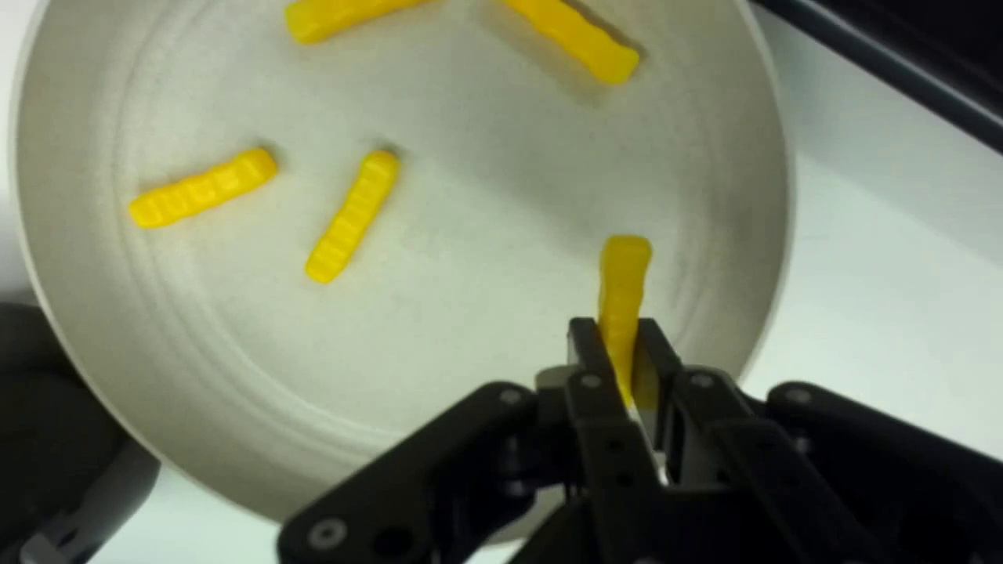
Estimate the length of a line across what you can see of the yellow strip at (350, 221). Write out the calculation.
Physical size ≈ 5.5 cm
Opposite edges: (317, 281), (389, 153)
Apparent size = √((389 − 317)² + (281 − 153)²) = 147 px
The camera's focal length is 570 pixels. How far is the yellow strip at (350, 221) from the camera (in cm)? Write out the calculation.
Distance = focal length × physical size / apparent size = 570 × 5.5 / 147 = 21.3 cm
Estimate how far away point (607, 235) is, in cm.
21.2
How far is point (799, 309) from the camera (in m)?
0.228
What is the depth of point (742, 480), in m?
0.091
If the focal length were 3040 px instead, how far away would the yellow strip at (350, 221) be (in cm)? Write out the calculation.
Distance = focal length × physical size / apparent size = 3040 × 5.5 / 147 = 113.7 cm
